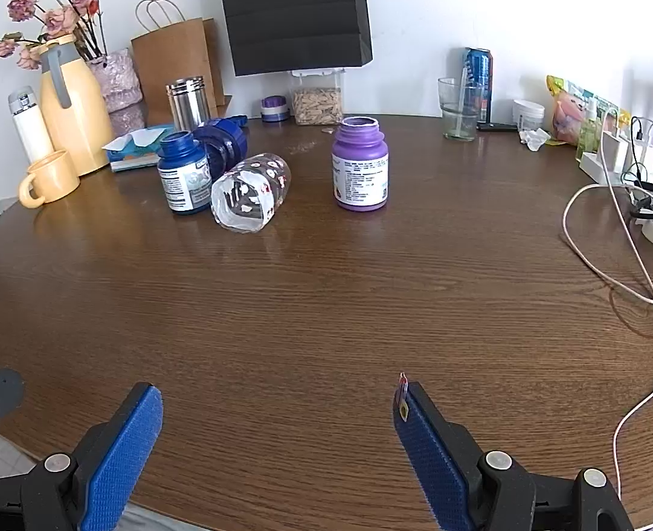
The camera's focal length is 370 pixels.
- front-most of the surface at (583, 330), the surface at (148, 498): surface at (148, 498)
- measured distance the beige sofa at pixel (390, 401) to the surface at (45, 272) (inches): Not in this picture.
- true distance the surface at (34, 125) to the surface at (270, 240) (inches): 24.2
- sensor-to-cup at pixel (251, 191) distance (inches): 14.9
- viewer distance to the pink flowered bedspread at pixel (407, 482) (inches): Not in this picture.
